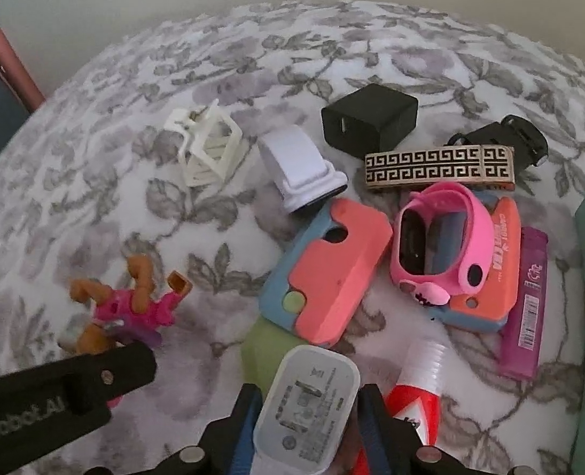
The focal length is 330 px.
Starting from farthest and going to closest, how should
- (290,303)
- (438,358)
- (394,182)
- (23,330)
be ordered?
(23,330) > (394,182) > (290,303) > (438,358)

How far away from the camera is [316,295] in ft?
0.441

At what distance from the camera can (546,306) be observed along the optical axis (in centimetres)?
12.6

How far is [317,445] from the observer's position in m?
0.084

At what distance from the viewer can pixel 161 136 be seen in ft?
0.859

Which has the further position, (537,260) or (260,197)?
(260,197)

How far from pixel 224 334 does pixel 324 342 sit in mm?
53

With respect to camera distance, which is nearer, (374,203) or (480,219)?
(480,219)

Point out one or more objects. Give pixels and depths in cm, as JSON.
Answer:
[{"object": "white charger", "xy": [306, 410], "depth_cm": 9.0}]

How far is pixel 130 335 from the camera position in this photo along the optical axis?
0.124m

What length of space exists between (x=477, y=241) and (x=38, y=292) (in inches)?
11.52

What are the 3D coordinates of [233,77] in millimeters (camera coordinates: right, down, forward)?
(-53, -148, 271)

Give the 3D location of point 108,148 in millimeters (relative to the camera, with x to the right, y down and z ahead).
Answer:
(-180, -97, 283)

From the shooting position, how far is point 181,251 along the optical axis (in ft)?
0.615

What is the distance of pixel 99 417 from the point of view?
0.059 metres

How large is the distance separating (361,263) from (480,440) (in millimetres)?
95

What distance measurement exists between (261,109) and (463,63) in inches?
6.99

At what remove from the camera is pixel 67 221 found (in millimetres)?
240
